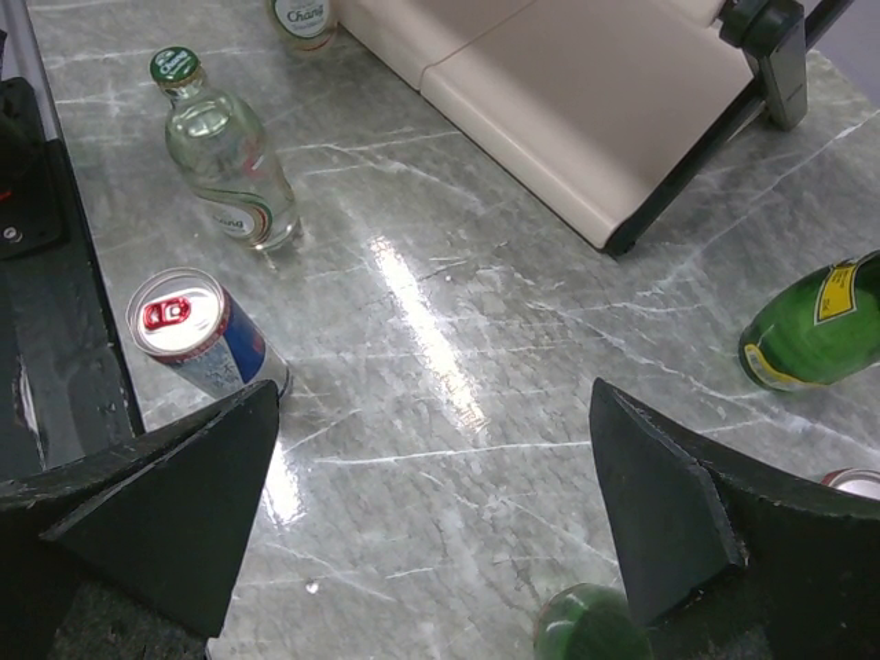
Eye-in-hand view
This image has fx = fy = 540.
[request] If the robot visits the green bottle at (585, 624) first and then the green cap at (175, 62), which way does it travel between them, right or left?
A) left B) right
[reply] A)
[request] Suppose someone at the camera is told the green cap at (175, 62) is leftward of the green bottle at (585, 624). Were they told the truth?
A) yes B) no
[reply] A)
